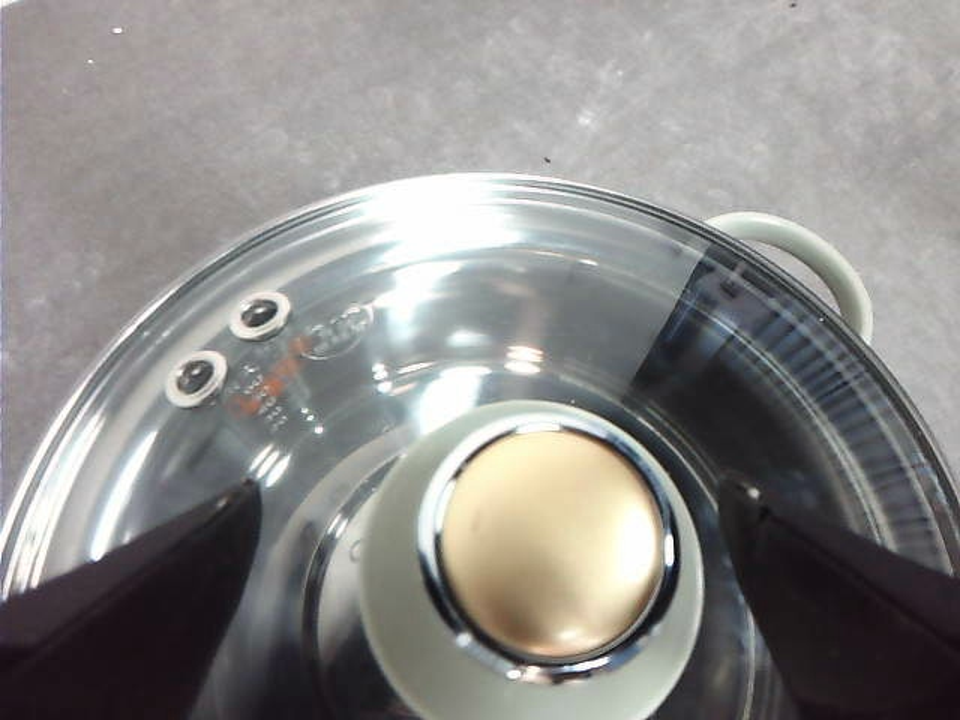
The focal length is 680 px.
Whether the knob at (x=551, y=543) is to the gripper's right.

yep

